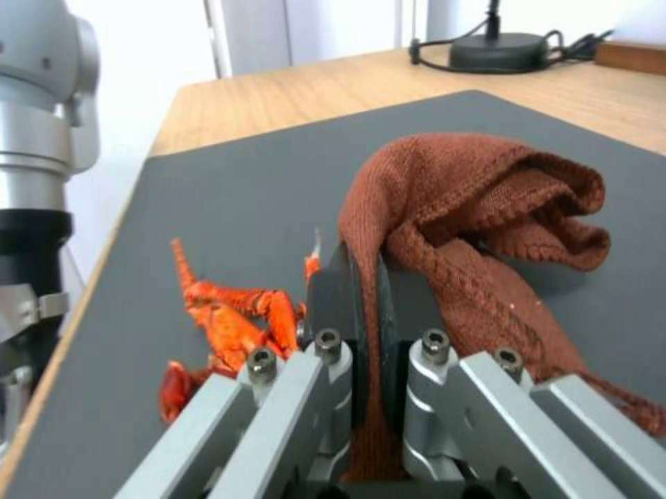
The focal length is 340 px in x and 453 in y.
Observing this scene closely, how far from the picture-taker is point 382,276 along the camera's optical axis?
0.114 m

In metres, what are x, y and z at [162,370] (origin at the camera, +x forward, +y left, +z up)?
(0.153, 0.077, -0.041)

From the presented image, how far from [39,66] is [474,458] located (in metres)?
0.345

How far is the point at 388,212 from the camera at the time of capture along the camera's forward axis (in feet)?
0.426

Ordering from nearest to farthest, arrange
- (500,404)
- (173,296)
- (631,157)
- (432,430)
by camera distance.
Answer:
(500,404)
(432,430)
(173,296)
(631,157)

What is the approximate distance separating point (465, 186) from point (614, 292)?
0.098 metres

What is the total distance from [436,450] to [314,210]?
173mm

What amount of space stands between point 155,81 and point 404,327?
2.461 ft

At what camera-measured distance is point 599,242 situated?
169mm

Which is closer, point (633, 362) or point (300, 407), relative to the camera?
point (300, 407)

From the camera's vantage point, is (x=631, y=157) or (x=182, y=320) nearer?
(x=182, y=320)

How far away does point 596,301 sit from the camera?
0.537ft

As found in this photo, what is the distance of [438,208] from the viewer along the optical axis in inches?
5.35

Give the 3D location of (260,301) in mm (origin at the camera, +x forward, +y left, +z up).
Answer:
(163, 35, -19)

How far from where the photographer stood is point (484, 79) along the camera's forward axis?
46.8 centimetres

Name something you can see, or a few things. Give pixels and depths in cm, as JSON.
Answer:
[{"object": "mat", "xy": [229, 193], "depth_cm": 27.4}, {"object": "towel", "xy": [479, 201], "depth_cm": 14.2}]

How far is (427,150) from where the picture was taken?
13.4 cm

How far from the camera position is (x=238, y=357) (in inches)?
5.70
